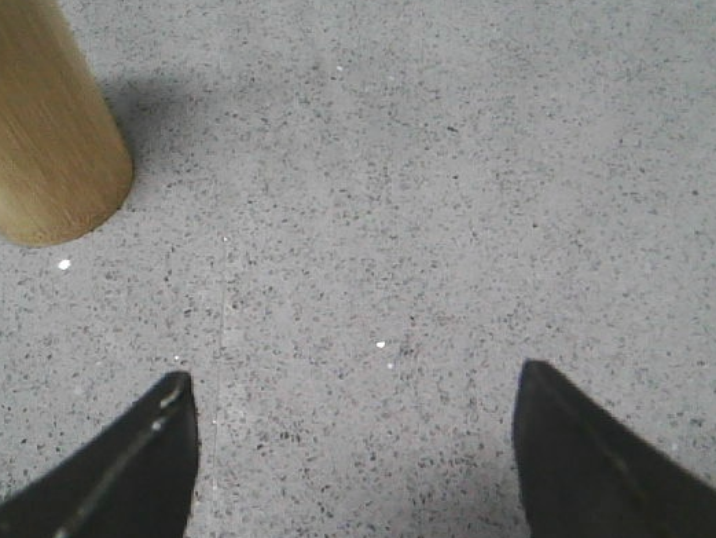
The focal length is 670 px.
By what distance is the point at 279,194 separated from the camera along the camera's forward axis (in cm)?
35.0

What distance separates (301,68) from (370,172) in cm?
9.1

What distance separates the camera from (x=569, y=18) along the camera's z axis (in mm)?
410

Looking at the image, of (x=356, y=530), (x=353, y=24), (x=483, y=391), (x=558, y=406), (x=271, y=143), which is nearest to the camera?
(x=558, y=406)

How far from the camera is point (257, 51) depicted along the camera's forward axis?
40.8 centimetres

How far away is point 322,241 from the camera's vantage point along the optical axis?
0.333 metres

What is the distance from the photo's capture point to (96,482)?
0.261 feet

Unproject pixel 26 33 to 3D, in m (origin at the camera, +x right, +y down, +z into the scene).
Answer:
(-0.126, -0.090, 0.255)

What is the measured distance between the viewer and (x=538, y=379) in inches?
4.19

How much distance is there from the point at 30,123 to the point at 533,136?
0.804ft

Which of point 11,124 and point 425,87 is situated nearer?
point 11,124

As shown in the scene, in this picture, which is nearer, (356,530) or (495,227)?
(356,530)

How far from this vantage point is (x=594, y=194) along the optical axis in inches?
13.41

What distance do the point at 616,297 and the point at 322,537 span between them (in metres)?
0.165

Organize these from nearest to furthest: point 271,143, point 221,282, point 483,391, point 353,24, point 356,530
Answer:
1. point 356,530
2. point 483,391
3. point 221,282
4. point 271,143
5. point 353,24

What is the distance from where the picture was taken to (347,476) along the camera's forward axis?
0.275 m

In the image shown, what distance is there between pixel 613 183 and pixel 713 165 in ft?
0.173

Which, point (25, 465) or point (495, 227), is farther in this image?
point (495, 227)

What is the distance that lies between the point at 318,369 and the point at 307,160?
0.120 m

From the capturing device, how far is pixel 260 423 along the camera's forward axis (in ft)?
0.944

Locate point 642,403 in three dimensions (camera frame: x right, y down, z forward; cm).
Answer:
(11.7, 5.5, 28.5)

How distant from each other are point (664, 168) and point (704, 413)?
12.9 cm

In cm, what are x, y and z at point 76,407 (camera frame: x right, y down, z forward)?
(-12.1, 5.9, 29.5)
